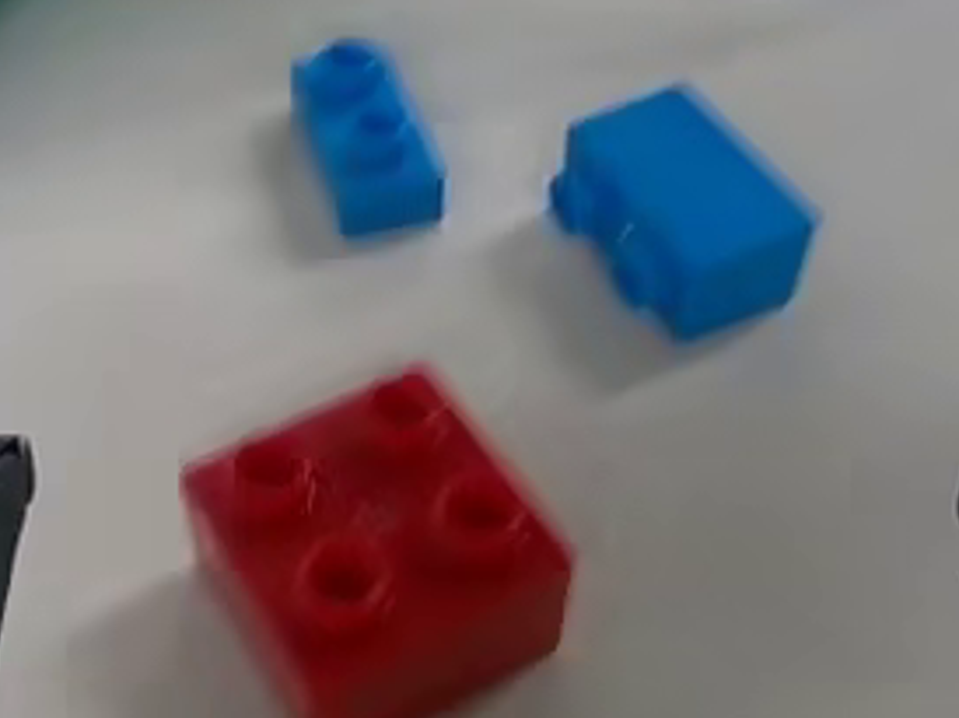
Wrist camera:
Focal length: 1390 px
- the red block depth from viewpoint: 140 millimeters
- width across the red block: 33 millimeters
